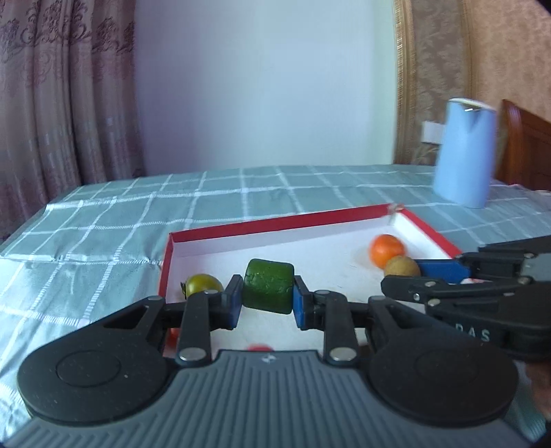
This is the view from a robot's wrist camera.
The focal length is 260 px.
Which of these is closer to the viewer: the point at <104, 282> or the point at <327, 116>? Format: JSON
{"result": "point at <104, 282>"}
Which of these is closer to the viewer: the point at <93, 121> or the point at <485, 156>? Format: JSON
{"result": "point at <485, 156>"}
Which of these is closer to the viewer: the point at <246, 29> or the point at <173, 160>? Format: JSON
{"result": "point at <246, 29>"}
